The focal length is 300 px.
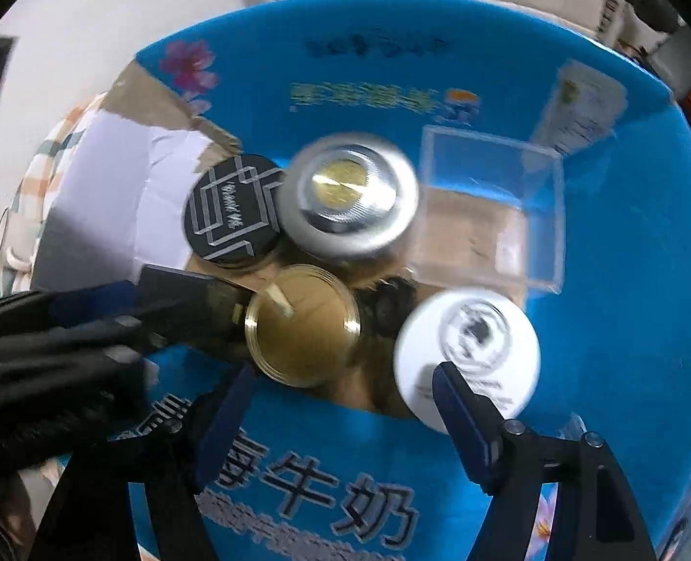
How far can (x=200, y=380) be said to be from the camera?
155 millimetres

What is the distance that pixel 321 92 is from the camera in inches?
5.49

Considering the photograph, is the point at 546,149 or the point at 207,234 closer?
the point at 546,149

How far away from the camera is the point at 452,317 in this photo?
0.394 ft

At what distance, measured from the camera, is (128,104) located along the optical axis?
0.139 metres

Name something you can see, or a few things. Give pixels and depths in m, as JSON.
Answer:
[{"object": "brass tin", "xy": [302, 323], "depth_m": 0.144}, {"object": "white jar", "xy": [466, 350], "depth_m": 0.116}]

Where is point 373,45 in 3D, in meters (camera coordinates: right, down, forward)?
(0.014, -0.110, 0.108)

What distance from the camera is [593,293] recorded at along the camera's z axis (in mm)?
106

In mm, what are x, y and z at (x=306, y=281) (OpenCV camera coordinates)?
(-19, 0, 148)

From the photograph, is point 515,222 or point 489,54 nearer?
point 489,54

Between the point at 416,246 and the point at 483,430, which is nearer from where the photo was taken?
the point at 483,430

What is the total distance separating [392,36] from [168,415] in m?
0.220

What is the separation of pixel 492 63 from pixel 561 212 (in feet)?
0.283

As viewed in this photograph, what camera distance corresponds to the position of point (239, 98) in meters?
0.152

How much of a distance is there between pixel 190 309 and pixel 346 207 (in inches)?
3.25

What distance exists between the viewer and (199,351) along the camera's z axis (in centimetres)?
17.6

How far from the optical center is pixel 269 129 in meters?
0.171

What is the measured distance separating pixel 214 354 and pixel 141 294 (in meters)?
0.063
